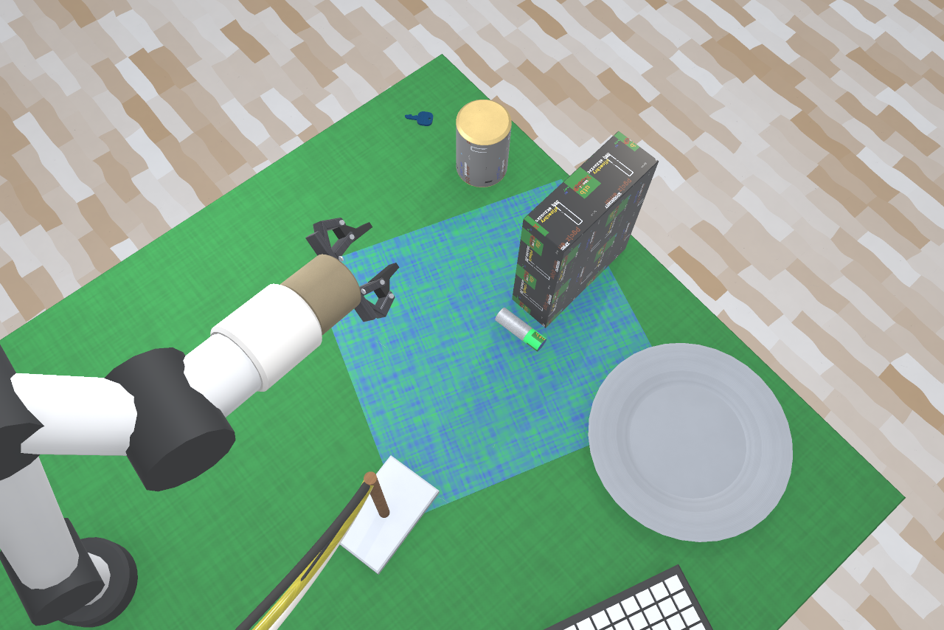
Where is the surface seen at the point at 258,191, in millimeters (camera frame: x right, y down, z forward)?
(-302, -175, 1193)

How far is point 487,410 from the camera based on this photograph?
106.7 cm

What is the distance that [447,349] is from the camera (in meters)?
1.10

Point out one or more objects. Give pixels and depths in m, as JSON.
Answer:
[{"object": "box", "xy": [581, 228], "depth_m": 0.932}, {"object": "plate", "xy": [690, 442], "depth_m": 1.050}]

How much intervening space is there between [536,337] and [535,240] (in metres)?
0.18

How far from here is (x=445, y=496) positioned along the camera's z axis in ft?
3.35

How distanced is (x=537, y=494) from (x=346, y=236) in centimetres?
45.0

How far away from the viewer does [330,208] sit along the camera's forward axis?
118.4cm

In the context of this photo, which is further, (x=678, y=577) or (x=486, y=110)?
(x=486, y=110)

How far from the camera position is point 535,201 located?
1.19 m

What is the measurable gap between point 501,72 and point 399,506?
1622mm

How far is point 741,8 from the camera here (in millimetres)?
2450

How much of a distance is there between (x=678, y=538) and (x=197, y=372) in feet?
2.02

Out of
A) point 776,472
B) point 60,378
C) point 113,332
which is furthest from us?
point 113,332

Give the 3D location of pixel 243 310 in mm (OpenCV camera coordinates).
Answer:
(-181, -4, 668)

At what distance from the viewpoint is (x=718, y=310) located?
205.5 cm

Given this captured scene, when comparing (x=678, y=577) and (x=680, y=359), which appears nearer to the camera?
(x=678, y=577)

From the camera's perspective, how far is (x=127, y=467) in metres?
1.03
